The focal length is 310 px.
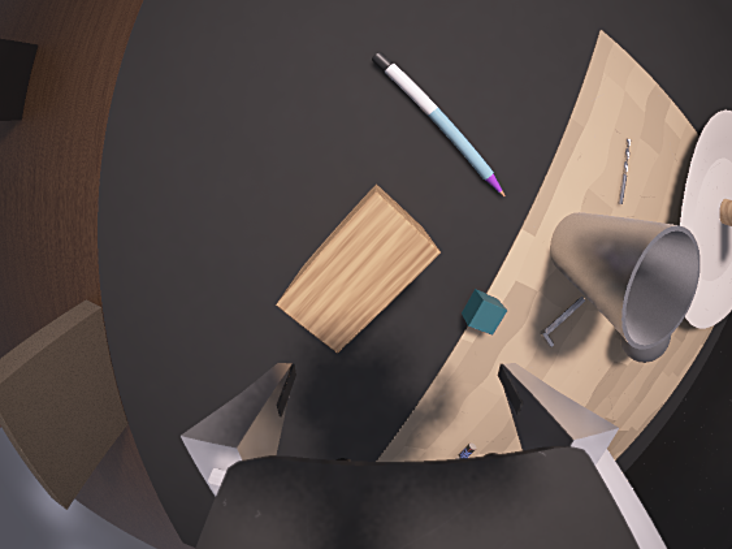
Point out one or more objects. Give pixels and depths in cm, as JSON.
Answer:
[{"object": "cup", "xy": [614, 264], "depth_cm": 13.3}, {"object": "battery", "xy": [466, 452], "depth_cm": 28.8}, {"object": "hex key", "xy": [559, 320], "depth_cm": 23.6}, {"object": "block", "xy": [358, 269], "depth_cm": 15.8}, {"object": "pen", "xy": [437, 117], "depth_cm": 18.6}, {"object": "cylinder", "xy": [727, 219], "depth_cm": 17.7}]

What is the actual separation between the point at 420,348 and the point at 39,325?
2.141 metres

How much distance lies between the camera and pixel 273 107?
19.4cm

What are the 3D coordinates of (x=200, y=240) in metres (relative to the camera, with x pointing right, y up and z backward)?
(-0.133, 0.028, -0.229)

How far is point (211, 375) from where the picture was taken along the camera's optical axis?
0.899 ft

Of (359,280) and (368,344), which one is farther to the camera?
(368,344)

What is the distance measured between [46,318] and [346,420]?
1921mm

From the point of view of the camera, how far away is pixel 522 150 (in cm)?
19.8

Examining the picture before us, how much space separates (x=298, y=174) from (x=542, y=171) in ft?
0.594

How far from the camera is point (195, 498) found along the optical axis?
375 millimetres

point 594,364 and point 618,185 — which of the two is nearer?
point 618,185

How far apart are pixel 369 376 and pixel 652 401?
40.5cm

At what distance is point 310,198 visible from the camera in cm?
21.6

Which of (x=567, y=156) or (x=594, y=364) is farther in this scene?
(x=594, y=364)

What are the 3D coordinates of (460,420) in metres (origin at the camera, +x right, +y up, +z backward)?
(0.094, -0.147, -0.281)

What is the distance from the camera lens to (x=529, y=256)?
0.732ft

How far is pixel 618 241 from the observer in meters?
0.136

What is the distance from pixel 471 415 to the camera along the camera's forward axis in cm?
27.9
